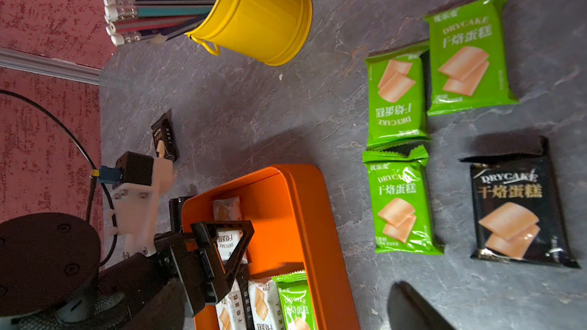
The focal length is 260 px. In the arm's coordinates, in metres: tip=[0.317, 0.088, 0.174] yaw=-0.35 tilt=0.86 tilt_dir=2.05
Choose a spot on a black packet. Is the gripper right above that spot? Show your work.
Black packet: at (514, 177)
Going straight down, the gripper lands at: (407, 231)
Error right in the image ≈ 0.066 m
Error up in the image ≈ 0.042 m
Image right, in the arm's axes = (cos(yaw), sin(yaw)) = (cos(-0.35), sin(-0.35)) = (0.939, -0.343)
Image up, in the arm's axes = (-sin(yaw), cos(yaw)) = (0.343, 0.939)
Move = error right × image right + error up × image up = 0.066 × (0.939, -0.343) + 0.042 × (0.343, 0.939) = (0.076, 0.017) m
Target = tip + move = (0.317, 0.088) + (0.076, 0.017) = (0.393, 0.105) m
Length of the move = √(0.076² + 0.017²) = 0.078 m
Lined up (within 0.02 m)? 0.078 ≥ 0.02, so no
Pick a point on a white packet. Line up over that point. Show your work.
White packet: at (268, 318)
Going straight down, the gripper lands at: (407, 231)
Error right in the image ≈ -0.144 m
Error up in the image ≈ -0.106 m
Image right, in the arm's axes = (cos(yaw), sin(yaw)) = (cos(-0.35), sin(-0.35)) = (0.939, -0.343)
Image up, in the arm's axes = (-sin(yaw), cos(yaw)) = (0.343, 0.939)
Move = error right × image right + error up × image up = -0.144 × (0.939, -0.343) + (-0.106) × (0.343, 0.939) = (-0.172, -0.050) m
Target = tip + move = (0.317, 0.088) + (-0.172, -0.050) = (0.145, 0.038) m
Length of the move = √((-0.172)² + (-0.050)²) = 0.179 m
Lined up before moving (within 0.02 m)? 0.179 ≥ 0.02, so no
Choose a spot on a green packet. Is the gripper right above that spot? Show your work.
Green packet: at (467, 47)
Going straight down, the gripper lands at: (407, 231)
Error right in the image ≈ 0.045 m
Error up in the image ≈ 0.126 m
Image right, in the arm's axes = (cos(yaw), sin(yaw)) = (cos(-0.35), sin(-0.35)) = (0.939, -0.343)
Image up, in the arm's axes = (-sin(yaw), cos(yaw)) = (0.343, 0.939)
Move = error right × image right + error up × image up = 0.045 × (0.939, -0.343) + 0.126 × (0.343, 0.939) = (0.085, 0.103) m
Target = tip + move = (0.317, 0.088) + (0.085, 0.103) = (0.402, 0.191) m
Length of the move = √(0.085² + 0.103²) = 0.134 m
Lined up (within 0.02 m)? 0.134 ≥ 0.02, so no
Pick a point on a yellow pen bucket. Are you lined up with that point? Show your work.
Yellow pen bucket: at (257, 22)
Going straight down, the gripper lands at: (407, 231)
Error right in the image ≈ -0.109 m
Error up in the image ≈ 0.173 m
Image right, in the arm's axes = (cos(yaw), sin(yaw)) = (cos(-0.35), sin(-0.35)) = (0.939, -0.343)
Image up, in the arm's axes = (-sin(yaw), cos(yaw)) = (0.343, 0.939)
Move = error right × image right + error up × image up = -0.109 × (0.939, -0.343) + 0.173 × (0.343, 0.939) = (-0.043, 0.200) m
Target = tip + move = (0.317, 0.088) + (-0.043, 0.200) = (0.274, 0.288) m
Length of the move = √((-0.043)² + 0.200²) = 0.205 m
Lined up (within 0.02 m)? 0.205 ≥ 0.02, so no
